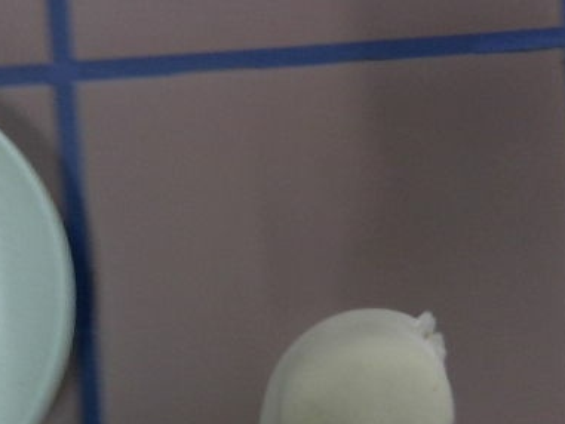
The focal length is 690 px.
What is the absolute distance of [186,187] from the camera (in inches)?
12.39

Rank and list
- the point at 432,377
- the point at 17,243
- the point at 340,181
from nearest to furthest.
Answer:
the point at 432,377 → the point at 17,243 → the point at 340,181

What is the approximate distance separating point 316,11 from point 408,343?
0.200m

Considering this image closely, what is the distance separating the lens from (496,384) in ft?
1.062

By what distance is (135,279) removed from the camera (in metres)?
0.309

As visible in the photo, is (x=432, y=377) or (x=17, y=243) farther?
(x=17, y=243)

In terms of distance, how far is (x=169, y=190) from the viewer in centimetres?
31.4

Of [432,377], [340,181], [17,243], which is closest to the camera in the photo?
[432,377]

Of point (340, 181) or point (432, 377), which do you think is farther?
point (340, 181)

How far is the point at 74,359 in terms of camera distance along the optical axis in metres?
0.303

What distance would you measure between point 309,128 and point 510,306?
0.425 feet

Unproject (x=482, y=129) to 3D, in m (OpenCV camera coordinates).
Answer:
(0.097, -0.040, 0.333)

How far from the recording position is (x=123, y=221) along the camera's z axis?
0.310 metres

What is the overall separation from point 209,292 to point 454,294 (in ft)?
0.381

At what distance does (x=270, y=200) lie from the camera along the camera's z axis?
1.046 feet

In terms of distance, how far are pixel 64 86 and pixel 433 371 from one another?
217 millimetres

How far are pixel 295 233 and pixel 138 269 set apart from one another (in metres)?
0.073

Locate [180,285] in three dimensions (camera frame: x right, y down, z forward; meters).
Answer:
(-0.046, 0.033, 0.311)

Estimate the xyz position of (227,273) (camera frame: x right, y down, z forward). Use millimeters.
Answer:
(-25, 28, 314)

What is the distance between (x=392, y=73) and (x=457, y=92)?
1.32 inches

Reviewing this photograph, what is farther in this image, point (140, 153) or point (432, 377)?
point (140, 153)

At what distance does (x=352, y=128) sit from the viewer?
1.069 feet

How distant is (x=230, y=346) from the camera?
1.021 feet
